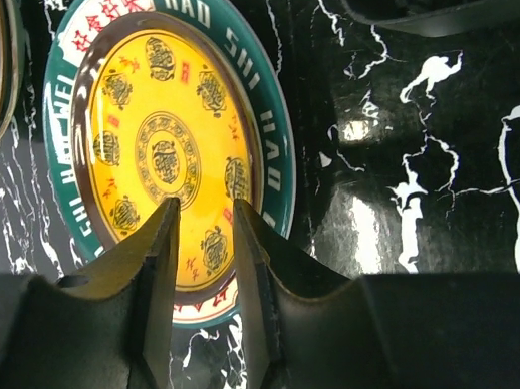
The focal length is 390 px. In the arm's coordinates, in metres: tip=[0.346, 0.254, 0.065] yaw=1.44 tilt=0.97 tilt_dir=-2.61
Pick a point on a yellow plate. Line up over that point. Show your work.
Yellow plate: at (167, 128)
Going straight down, the gripper lands at: (250, 193)
Offset right in the picture ≈ -0.058 m
Offset up in the picture ≈ 0.025 m
Picture right, in the arm's axes = (cos(yaw), sin(yaw)) = (cos(1.44), sin(1.44)) = (0.130, 0.991)
Picture up, in the arm's axes = (-sin(yaw), cos(yaw)) = (-0.991, 0.130)
Move = offset right · picture right + offset up · picture up = -0.058 · (0.130, 0.991) + 0.025 · (-0.991, 0.130) = (-0.032, -0.054) m
New position = tip + move = (0.346, 0.254) + (-0.032, -0.054) = (0.314, 0.200) m
Distance to move = √((-0.032)² + (-0.054)²) = 0.063 m
Lined up to begin with (within 0.02 m)? 0.063 ≥ 0.02, so no
